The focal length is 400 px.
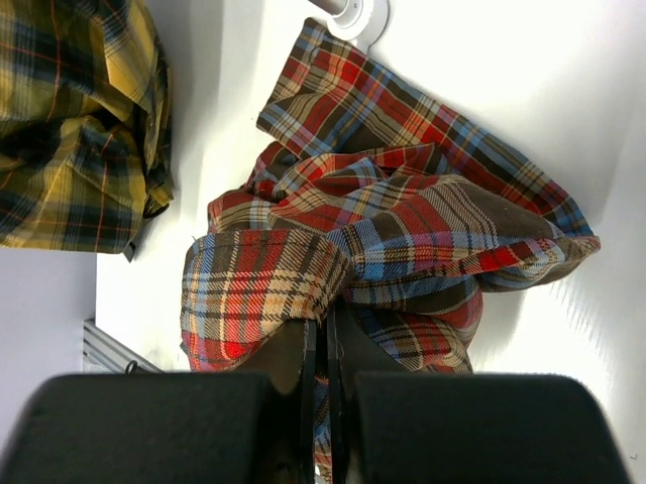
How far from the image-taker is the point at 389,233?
0.563 ft

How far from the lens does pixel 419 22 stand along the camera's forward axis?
14.97 inches

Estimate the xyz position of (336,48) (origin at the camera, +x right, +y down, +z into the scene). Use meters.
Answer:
(0.010, -0.202, 0.402)

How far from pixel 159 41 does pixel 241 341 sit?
0.585 metres

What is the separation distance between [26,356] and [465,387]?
38.35 inches

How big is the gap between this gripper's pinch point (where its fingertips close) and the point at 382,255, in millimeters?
32

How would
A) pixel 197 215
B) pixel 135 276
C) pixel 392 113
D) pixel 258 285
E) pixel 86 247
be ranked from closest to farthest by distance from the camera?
pixel 258 285
pixel 392 113
pixel 86 247
pixel 197 215
pixel 135 276

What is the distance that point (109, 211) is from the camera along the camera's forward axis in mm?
516

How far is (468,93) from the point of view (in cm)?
35.9

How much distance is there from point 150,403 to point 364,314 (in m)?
0.135

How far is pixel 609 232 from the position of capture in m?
0.306

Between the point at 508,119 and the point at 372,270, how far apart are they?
258 millimetres

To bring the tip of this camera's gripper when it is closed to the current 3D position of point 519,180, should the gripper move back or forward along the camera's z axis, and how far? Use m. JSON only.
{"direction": "forward", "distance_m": 0.183}

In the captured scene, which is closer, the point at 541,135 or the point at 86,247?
the point at 541,135

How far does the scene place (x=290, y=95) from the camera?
448 millimetres

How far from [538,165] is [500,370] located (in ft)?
0.608

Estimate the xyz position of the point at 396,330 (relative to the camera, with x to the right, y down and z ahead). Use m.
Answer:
(0.029, 0.035, 0.164)

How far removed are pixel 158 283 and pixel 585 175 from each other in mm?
616

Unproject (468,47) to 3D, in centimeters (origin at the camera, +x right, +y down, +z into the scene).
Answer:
(12.9, -18.0, 35.6)

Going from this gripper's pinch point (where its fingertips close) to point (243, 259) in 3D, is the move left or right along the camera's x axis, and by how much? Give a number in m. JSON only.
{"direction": "left", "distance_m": 0.026}

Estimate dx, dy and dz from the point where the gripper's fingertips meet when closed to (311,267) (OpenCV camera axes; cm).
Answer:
(-0.3, -1.3, -2.3)

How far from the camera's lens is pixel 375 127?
413mm

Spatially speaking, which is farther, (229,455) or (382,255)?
(382,255)

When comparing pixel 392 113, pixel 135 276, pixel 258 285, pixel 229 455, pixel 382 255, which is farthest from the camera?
pixel 135 276

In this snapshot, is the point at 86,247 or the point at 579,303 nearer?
the point at 579,303

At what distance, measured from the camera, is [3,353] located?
28.96 inches

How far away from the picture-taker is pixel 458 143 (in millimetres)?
360
